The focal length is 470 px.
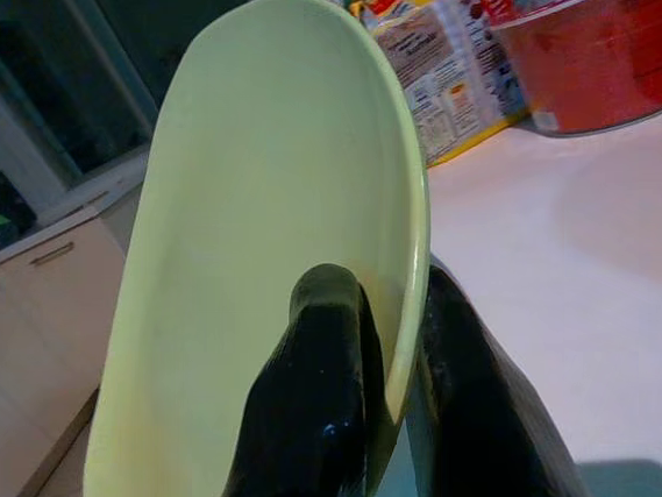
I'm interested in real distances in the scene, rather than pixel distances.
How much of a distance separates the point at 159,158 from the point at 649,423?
237mm

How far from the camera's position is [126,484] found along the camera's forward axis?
0.185 metres

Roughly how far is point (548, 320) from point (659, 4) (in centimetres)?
20.3

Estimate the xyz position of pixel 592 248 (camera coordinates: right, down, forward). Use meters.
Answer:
(0.114, 0.000, 0.199)

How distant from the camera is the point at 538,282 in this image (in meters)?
0.197

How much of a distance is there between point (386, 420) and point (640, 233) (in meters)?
0.179

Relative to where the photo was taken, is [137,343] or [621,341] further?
[137,343]

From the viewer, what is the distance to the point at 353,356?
61 mm

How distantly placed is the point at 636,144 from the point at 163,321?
27.4cm

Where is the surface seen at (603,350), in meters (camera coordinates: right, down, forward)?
(0.091, 0.034, 0.151)

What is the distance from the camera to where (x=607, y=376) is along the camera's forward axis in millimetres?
142

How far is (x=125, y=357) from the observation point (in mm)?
225

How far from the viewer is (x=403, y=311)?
0.070m

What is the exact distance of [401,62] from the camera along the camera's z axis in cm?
34.7

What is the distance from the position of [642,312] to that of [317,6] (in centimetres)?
14.6

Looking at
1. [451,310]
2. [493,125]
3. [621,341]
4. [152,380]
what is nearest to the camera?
[451,310]

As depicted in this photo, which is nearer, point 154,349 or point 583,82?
point 154,349

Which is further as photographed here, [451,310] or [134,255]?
[134,255]

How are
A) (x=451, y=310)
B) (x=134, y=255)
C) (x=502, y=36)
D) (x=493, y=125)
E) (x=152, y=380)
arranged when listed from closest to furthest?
(x=451, y=310)
(x=152, y=380)
(x=134, y=255)
(x=502, y=36)
(x=493, y=125)

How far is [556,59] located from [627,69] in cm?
4.0

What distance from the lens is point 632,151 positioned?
25.6 cm

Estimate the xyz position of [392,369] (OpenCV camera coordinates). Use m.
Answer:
(0.009, 0.018, 0.068)

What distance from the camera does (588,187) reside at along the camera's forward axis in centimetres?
24.4
